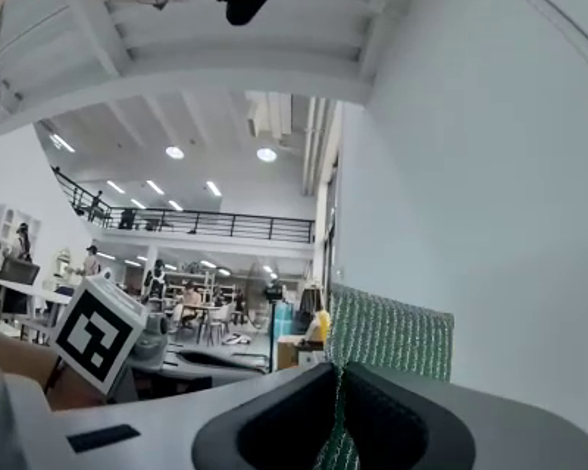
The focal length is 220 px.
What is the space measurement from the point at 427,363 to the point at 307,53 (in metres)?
1.890

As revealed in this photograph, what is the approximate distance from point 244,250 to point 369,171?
564.6 centimetres

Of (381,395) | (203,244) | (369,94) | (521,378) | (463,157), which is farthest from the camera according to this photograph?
(203,244)

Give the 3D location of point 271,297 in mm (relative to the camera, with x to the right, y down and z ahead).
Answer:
(-240, 622, 2216)

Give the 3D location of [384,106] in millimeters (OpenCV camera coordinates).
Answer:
(473, -736, 1091)

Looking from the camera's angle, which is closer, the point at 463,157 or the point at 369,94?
the point at 463,157

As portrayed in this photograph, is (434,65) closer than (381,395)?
No

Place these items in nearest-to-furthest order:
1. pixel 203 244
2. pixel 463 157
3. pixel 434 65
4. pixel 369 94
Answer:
pixel 463 157 < pixel 434 65 < pixel 369 94 < pixel 203 244

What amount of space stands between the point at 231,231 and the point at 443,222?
6.609 metres

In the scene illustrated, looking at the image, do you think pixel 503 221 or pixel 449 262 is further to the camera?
pixel 449 262

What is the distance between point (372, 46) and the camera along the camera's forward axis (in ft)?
3.629

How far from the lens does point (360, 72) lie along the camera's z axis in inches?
51.33

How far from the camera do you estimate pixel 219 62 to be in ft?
4.507

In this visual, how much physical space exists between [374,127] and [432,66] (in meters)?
0.679

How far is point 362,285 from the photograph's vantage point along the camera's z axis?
1.251 m

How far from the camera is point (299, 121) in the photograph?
16.519ft

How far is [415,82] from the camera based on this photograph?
2.381 ft

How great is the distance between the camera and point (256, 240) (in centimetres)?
660.6

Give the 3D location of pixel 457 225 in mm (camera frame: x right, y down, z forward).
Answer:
(397, -30, 450)

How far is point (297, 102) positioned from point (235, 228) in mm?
3876

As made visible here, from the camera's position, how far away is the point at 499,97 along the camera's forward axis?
31.2cm

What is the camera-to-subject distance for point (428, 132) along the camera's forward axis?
628 mm

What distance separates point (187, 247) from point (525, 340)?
7448 mm
